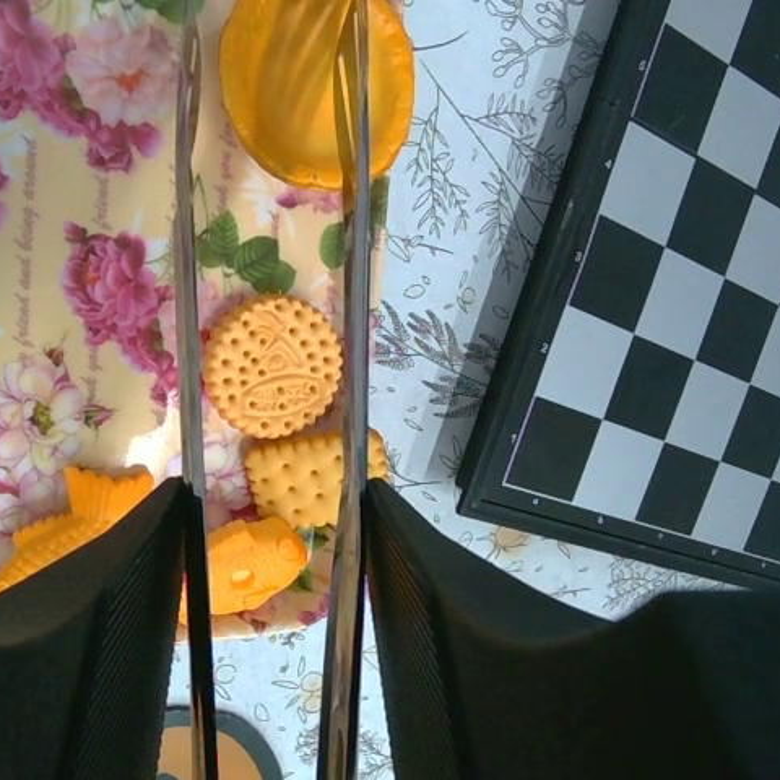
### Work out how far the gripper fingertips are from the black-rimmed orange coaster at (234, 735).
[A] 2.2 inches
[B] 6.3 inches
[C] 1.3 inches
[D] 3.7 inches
B

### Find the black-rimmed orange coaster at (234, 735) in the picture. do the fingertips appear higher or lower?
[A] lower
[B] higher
B

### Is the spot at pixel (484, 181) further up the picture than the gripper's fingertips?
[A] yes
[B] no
A

